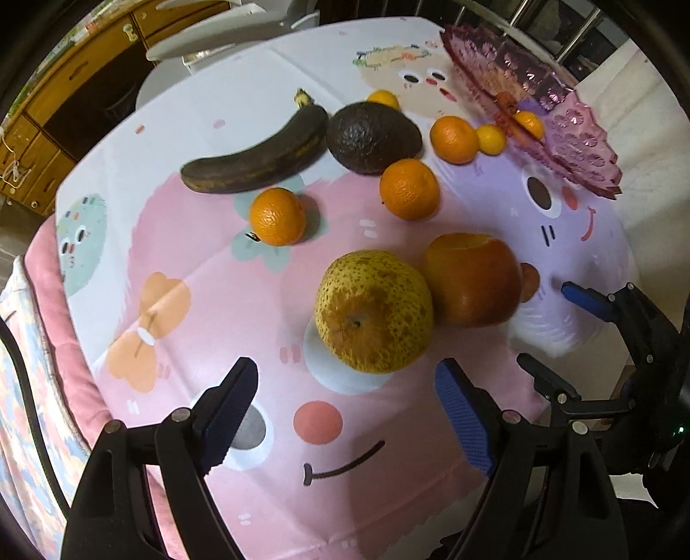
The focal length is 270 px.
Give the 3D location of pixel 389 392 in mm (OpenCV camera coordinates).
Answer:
(32, 71, 178)

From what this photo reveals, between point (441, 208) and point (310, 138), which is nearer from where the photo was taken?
point (310, 138)

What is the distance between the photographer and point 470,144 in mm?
182

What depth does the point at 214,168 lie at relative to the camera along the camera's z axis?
0.543 feet

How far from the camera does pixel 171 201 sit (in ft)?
0.604

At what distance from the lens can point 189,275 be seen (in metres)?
0.177

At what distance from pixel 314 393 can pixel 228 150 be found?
0.213 m

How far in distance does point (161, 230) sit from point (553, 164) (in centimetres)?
34.1

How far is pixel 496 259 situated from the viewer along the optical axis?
0.433 feet

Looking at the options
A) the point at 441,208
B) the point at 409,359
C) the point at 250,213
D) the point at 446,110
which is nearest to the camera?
the point at 409,359

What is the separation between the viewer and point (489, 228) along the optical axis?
0.204 meters

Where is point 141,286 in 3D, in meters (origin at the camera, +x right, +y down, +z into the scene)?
(-0.166, -0.005, 0.172)

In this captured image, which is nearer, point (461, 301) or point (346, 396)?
point (461, 301)

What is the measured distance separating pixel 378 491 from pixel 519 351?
166mm

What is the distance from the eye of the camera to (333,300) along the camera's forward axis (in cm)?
13.4

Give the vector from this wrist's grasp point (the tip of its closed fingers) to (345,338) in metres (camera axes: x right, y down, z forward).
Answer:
(0.001, -0.011, 0.006)

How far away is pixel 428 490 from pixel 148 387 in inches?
9.59

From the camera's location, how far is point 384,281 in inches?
5.01

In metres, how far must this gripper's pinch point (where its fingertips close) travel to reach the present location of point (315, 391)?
0.058

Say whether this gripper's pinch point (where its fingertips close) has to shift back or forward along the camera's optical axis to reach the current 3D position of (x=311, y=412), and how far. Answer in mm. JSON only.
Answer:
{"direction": "forward", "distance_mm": 41}

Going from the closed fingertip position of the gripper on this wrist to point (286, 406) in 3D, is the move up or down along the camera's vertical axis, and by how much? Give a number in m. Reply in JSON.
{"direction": "down", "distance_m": 0.045}

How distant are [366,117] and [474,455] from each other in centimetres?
19.4

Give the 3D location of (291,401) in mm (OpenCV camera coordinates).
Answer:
(-36, 76, 171)

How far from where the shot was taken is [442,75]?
236 mm

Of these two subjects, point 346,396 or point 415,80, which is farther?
point 415,80

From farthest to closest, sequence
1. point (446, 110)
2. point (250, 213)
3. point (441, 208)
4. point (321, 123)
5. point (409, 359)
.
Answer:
point (446, 110) > point (441, 208) > point (321, 123) > point (250, 213) > point (409, 359)

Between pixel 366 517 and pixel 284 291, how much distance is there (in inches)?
7.74
